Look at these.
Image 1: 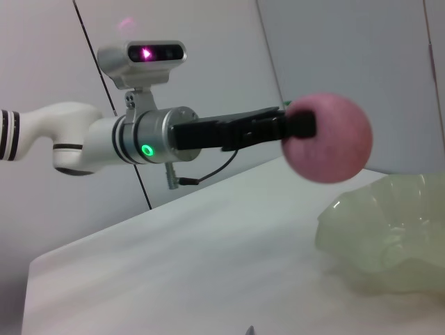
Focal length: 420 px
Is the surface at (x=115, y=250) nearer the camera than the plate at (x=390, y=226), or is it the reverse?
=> the plate at (x=390, y=226)
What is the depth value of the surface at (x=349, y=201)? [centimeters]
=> approx. 53.1 cm
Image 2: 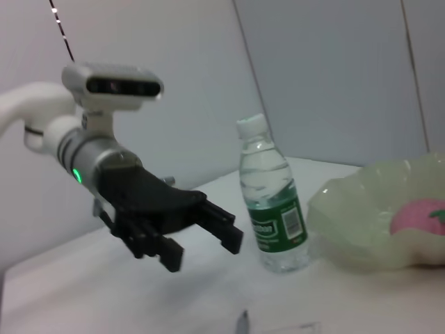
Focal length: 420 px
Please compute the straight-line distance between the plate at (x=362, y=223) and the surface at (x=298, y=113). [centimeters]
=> approx. 37.5 cm
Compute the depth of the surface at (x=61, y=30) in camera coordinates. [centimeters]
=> approx. 79.4 cm
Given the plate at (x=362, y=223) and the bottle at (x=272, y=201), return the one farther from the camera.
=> the plate
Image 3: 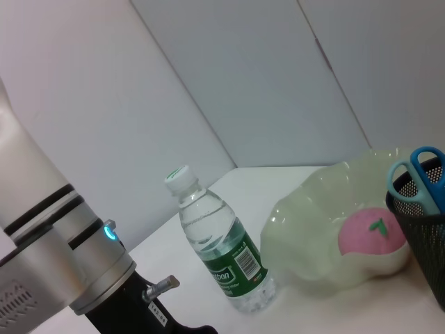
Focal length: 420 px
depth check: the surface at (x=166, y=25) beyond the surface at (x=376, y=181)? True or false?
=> true
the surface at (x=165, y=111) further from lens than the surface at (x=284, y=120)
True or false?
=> true
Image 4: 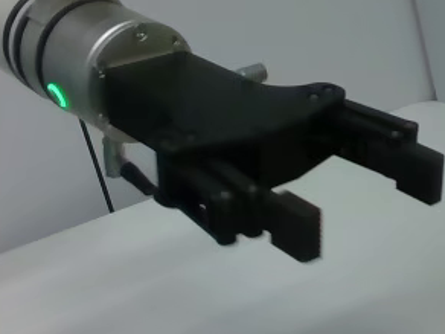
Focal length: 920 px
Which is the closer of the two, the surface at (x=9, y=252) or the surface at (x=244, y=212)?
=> the surface at (x=244, y=212)
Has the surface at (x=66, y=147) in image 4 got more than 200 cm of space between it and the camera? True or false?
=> false
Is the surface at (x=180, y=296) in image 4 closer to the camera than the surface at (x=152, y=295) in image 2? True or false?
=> false
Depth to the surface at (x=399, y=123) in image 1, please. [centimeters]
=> approx. 65.1 cm
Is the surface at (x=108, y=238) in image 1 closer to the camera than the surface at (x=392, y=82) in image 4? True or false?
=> true
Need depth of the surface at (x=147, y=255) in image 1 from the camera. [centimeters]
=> approx. 67.3 cm
